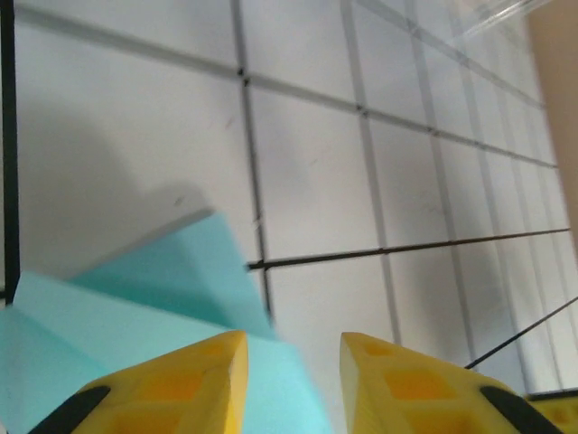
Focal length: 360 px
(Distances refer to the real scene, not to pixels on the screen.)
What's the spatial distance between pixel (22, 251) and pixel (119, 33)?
About 3.9 in.
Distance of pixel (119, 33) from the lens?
About 6.0 in.
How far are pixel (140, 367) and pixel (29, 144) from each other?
About 3.9 in.
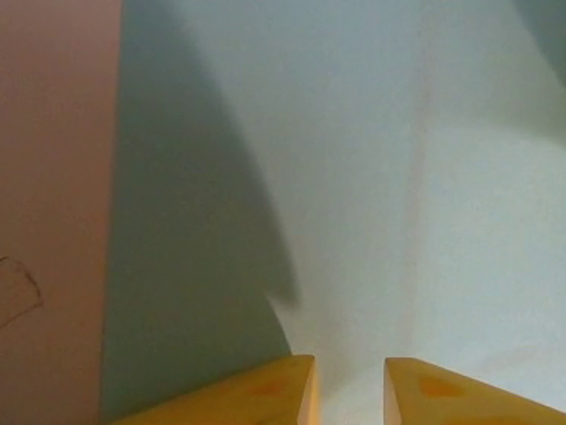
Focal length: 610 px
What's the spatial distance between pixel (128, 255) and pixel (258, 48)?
About 1.2 in.
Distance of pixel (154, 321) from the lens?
About 3.2 in.
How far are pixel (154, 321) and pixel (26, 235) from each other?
About 0.8 in.
